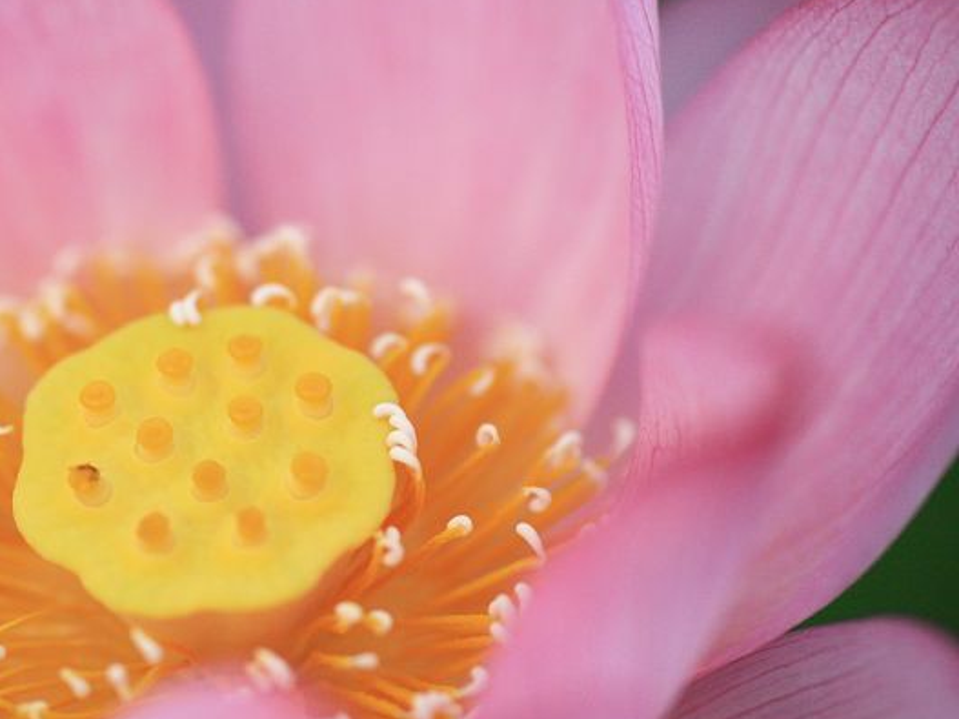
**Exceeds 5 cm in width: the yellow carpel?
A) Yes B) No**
B

